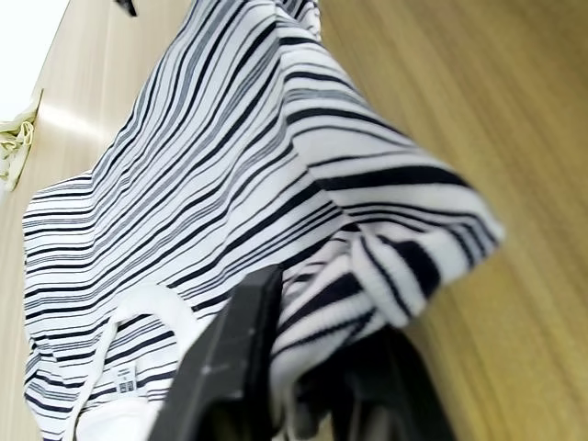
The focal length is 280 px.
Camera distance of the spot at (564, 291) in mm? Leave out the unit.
87
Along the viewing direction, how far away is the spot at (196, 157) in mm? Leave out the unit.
180
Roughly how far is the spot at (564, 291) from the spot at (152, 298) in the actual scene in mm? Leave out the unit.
189
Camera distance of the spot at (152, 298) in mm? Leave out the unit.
166
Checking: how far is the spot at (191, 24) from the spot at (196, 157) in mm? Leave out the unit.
82
